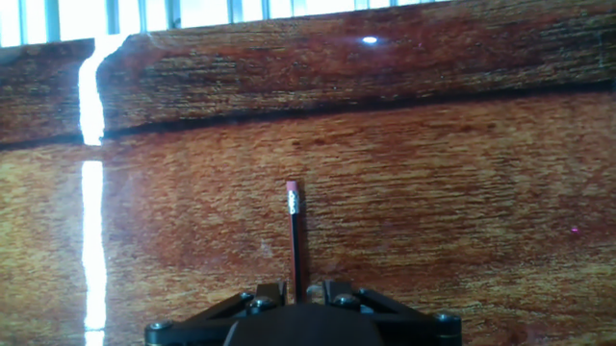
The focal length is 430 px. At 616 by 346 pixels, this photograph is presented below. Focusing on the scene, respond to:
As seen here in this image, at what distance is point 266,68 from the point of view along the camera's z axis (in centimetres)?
27.3

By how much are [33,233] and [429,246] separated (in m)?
0.252

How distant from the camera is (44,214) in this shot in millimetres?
281

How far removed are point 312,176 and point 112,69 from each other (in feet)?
0.474

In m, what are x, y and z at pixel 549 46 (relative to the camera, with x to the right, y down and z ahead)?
(0.144, -0.074, 0.264)

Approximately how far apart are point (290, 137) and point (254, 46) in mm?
62

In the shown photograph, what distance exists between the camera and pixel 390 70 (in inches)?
10.54

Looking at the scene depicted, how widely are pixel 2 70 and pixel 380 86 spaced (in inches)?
9.58

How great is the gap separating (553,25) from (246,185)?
0.211 meters

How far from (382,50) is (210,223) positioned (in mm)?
152

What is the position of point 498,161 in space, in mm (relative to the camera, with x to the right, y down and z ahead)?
(114, -4, 265)

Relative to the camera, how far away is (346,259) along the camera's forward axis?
0.885 ft

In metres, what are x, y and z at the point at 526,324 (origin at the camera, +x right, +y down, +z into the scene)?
(0.131, 0.094, 0.265)

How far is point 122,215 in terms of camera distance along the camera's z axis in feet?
0.912

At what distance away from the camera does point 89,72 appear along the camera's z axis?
10.98 inches

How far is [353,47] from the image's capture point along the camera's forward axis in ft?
0.883

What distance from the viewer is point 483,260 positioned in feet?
0.870

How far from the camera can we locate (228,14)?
0.905ft
